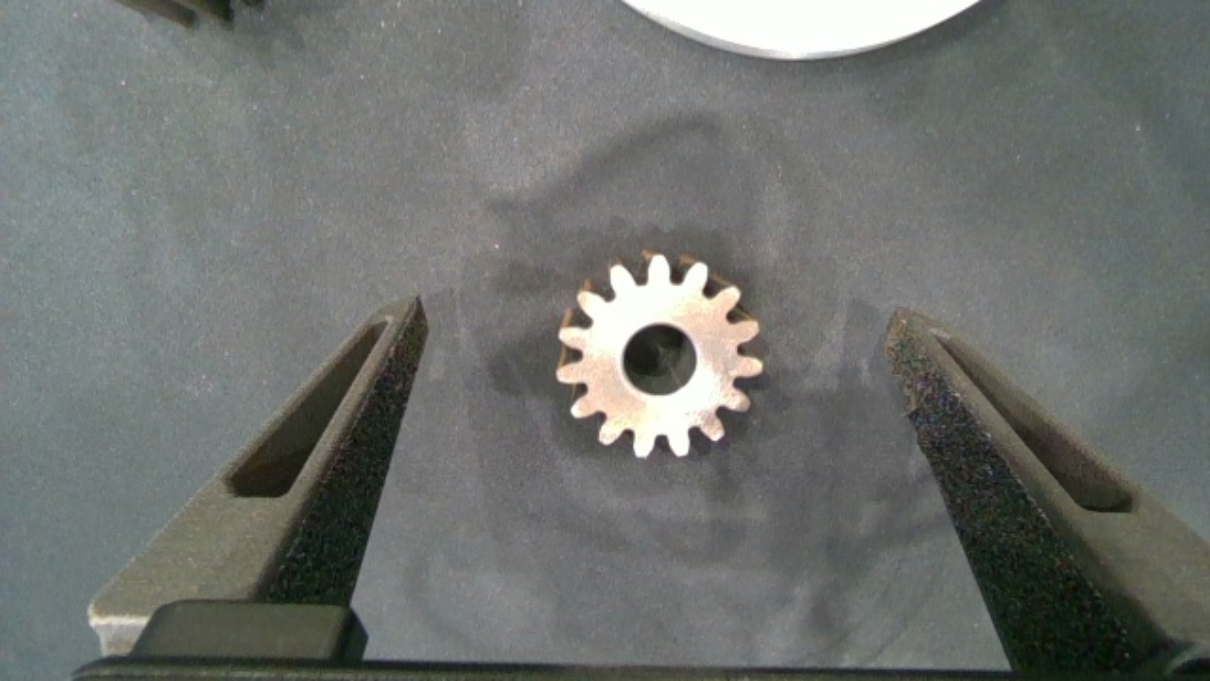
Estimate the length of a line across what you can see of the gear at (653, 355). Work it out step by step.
Physical size ≈ 4.1 cm
Endpoints: (562, 355), (749, 355)
Apparent size = 749 - 562 = 187 px
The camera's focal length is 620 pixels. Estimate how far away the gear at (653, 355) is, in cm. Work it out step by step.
Depth = focal length * physical size / apparent size = 620 * 4.1 / 187 = 13.6 cm
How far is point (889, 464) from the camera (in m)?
0.158
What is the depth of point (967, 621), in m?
0.168
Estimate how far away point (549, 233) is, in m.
0.143
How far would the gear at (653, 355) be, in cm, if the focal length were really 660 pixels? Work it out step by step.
Depth = focal length * physical size / apparent size = 660 * 4.1 / 187 = 14.5 cm
